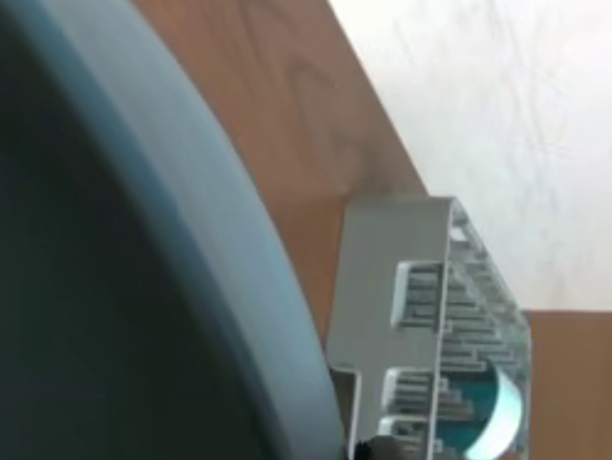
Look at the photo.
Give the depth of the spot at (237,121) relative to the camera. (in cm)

56.6 centimeters

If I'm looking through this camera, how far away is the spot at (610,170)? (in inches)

34.6 inches

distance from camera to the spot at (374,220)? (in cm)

73.7 centimeters

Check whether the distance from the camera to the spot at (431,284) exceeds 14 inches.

Yes

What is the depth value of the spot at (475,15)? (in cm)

69.1 centimeters

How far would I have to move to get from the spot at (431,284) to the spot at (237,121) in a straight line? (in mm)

240 millimeters

